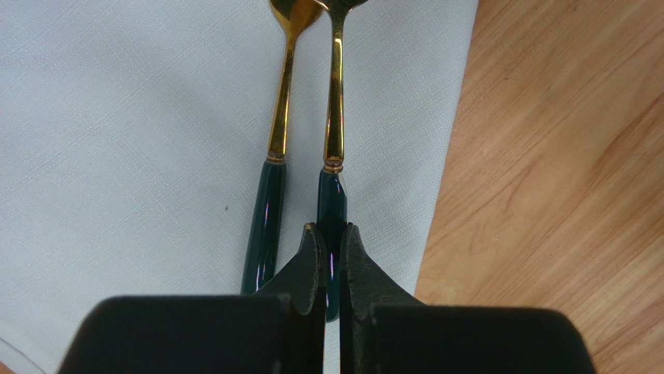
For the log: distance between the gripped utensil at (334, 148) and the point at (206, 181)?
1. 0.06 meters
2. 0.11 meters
1. 0.06 meters

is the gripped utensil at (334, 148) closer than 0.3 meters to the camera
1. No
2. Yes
2. Yes

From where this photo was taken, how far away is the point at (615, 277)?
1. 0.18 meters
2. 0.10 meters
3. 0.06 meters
1. 0.18 meters

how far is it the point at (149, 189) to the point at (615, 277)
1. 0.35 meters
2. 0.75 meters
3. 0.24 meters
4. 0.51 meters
3. 0.24 meters

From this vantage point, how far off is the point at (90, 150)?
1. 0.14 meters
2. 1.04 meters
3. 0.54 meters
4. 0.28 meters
1. 0.14 meters

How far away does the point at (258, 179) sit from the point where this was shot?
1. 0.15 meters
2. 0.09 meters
1. 0.15 meters

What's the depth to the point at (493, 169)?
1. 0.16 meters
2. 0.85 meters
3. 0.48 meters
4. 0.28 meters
1. 0.16 meters

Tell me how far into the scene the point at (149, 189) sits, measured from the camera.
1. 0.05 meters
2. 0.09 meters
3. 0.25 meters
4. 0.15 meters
4. 0.15 meters

